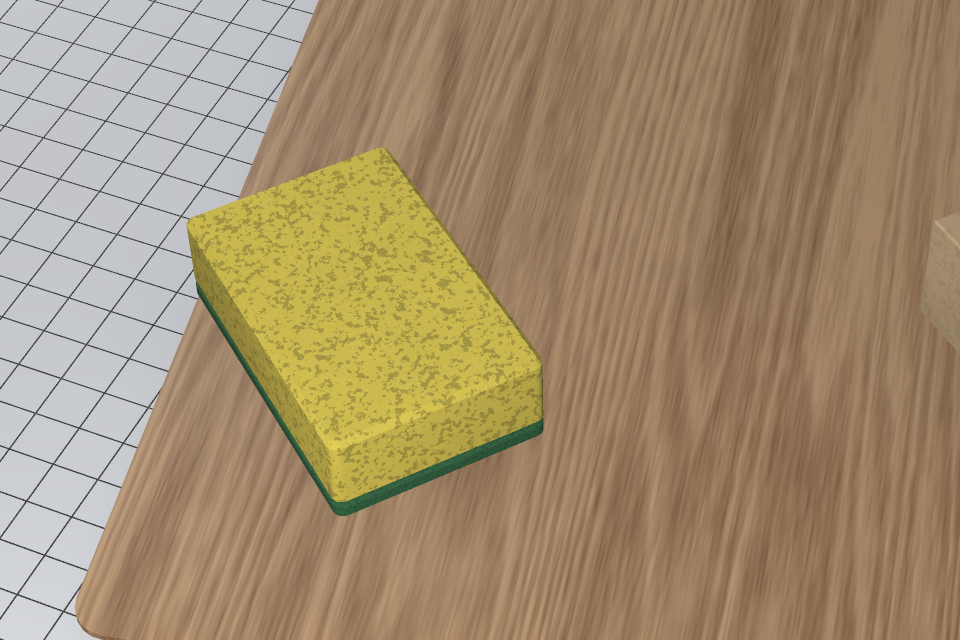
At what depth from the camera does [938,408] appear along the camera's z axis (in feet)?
2.689

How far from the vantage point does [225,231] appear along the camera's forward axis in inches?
32.85

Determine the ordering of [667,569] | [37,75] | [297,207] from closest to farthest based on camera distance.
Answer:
[667,569] → [297,207] → [37,75]

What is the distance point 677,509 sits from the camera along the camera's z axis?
794 mm

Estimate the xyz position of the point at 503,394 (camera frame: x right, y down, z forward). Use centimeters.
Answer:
(0.7, 2.3, 79.2)

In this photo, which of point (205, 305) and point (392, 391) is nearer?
point (392, 391)

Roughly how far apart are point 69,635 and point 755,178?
11.46 inches

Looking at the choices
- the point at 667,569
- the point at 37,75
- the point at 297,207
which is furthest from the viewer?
the point at 37,75

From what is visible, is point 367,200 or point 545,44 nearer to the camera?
point 367,200

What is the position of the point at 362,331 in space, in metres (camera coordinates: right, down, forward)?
(-0.037, 0.004, 0.802)

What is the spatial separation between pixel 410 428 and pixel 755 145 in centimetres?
19.7

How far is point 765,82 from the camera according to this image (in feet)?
3.046

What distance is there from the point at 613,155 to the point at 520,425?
138 millimetres

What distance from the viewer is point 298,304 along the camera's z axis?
31.93 inches

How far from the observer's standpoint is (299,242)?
0.830m

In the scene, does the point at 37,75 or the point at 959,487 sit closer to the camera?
the point at 959,487

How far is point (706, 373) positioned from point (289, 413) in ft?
0.452

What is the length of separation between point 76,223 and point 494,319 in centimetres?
17.3

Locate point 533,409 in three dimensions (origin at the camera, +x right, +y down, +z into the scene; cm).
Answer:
(1.7, 2.8, 80.5)

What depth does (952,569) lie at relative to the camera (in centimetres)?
77.6

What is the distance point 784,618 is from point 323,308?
17.5 centimetres

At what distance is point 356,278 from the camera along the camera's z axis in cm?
81.8

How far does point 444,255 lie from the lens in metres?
0.824
